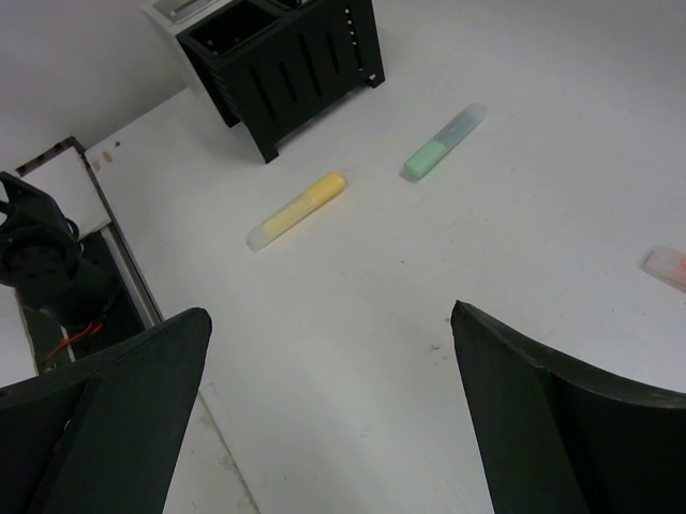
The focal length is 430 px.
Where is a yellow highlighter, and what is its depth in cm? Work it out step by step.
Position in the image: (319, 193)
Edges: (247, 244), (343, 177)
Size in the image = sqrt((343 - 247)**2 + (244 - 177)**2) = 117 px
True size ~ 12.2 cm
Distance from the camera = focal length * true size / size in the image = 430 * 12.2 / 117 = 44.8 cm
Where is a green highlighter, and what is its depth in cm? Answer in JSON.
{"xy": [467, 120], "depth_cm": 45.5}
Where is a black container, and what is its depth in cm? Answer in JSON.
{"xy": [272, 61], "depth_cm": 42.6}
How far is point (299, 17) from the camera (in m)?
0.414
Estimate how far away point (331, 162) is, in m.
0.482
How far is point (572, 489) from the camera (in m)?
0.071
